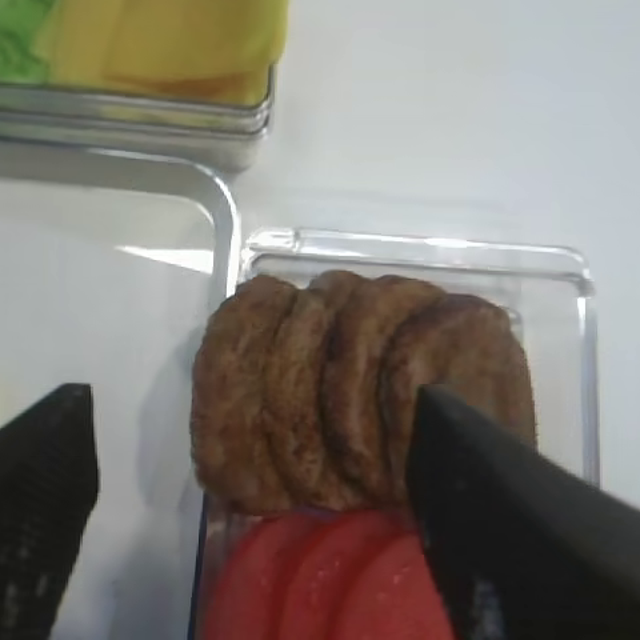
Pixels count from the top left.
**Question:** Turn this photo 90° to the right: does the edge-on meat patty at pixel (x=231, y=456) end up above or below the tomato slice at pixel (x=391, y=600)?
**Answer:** Above

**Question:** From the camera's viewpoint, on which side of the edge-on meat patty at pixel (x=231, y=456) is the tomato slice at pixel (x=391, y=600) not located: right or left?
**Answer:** Left

